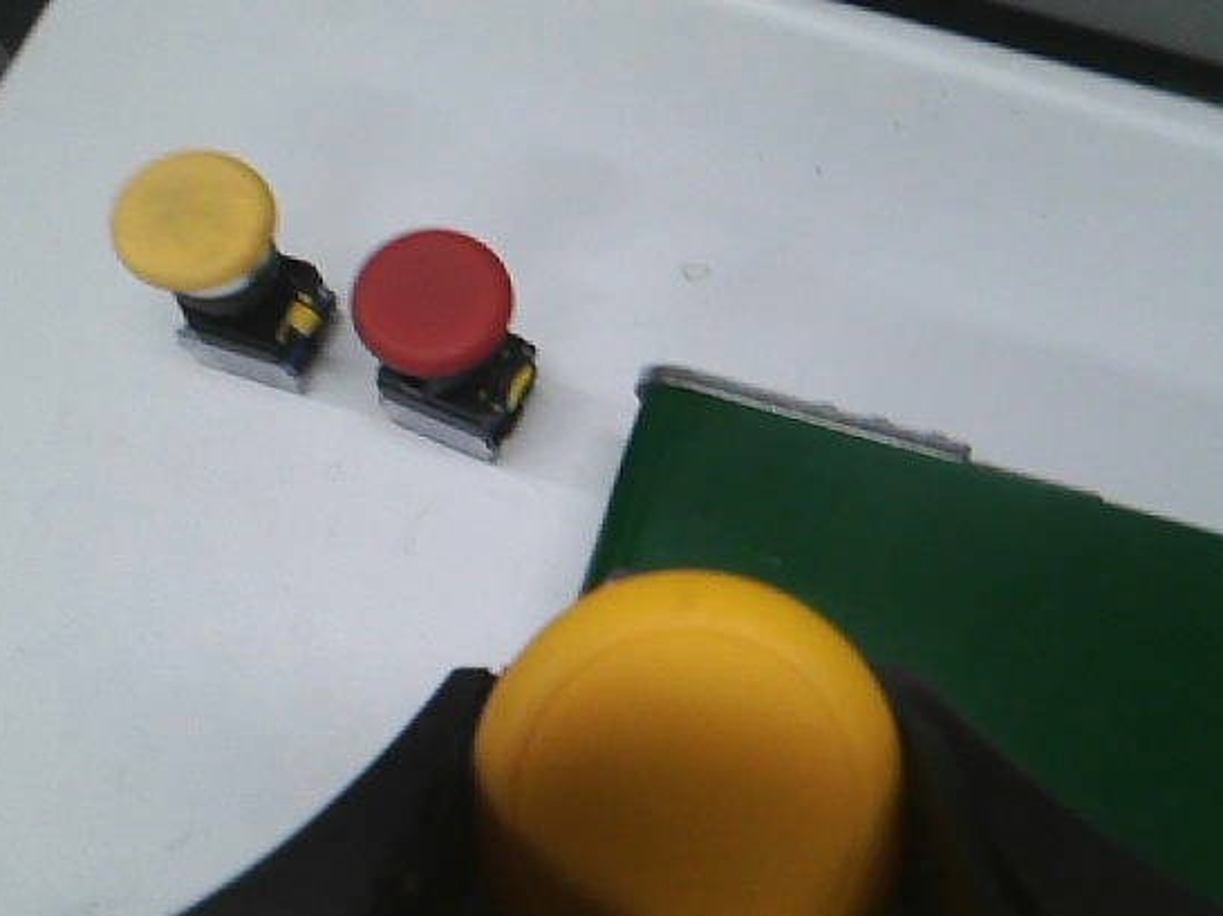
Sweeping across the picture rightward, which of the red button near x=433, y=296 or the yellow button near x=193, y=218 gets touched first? the yellow button
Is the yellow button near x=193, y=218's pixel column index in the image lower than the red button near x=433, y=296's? yes
